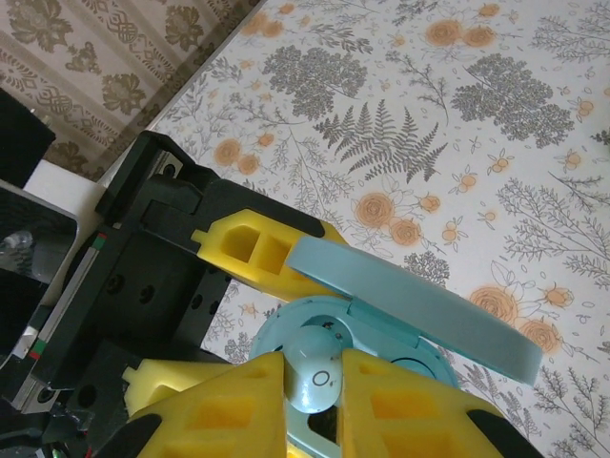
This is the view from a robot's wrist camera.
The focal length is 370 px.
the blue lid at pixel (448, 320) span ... 5.7 centimeters
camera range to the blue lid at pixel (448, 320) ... 7.2 centimeters
